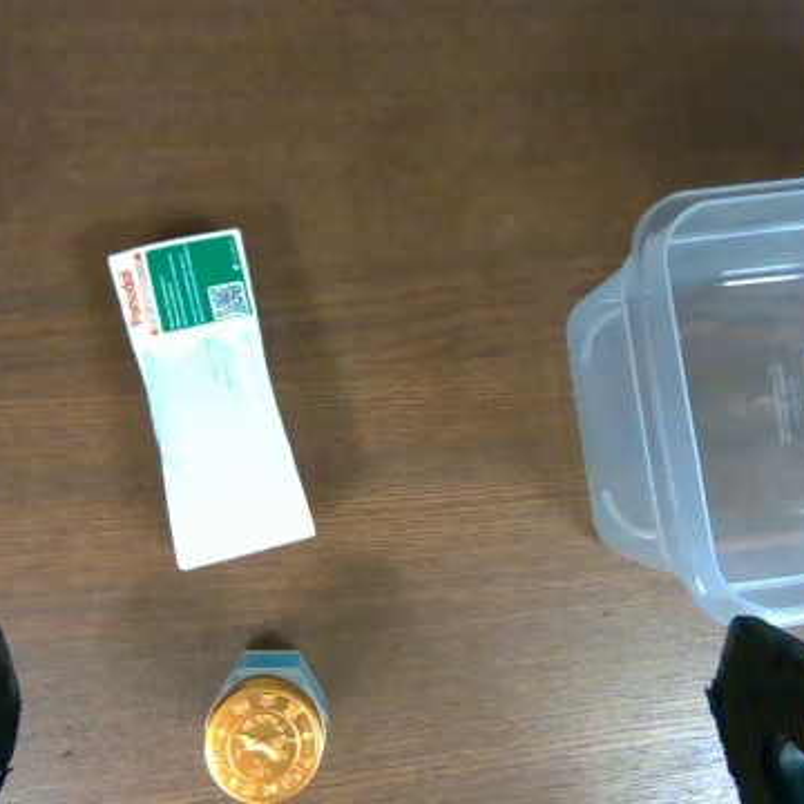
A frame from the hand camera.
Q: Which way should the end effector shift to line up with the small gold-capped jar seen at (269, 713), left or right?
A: Confirmed: left.
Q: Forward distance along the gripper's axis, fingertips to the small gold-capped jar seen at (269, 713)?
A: Something like 9.6 cm.
